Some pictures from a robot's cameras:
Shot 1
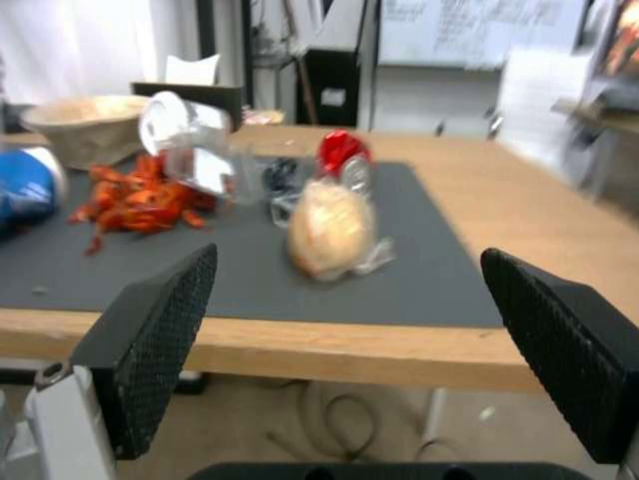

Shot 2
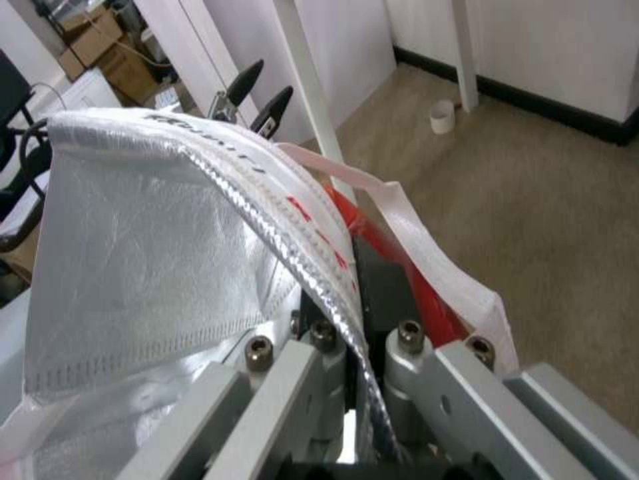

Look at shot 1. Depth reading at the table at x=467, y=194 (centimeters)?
52.1 cm

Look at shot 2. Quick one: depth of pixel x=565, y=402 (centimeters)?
7.1 cm

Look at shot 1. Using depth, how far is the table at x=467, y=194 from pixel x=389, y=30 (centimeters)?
217.6 cm

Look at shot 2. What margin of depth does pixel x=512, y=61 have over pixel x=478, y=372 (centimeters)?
91.9 cm

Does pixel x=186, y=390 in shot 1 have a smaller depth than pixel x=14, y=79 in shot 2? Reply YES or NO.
YES

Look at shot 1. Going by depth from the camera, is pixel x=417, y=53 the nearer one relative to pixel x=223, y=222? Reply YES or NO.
NO

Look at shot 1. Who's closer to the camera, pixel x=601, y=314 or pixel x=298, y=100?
pixel x=601, y=314

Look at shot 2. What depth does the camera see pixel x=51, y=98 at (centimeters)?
256.9 cm

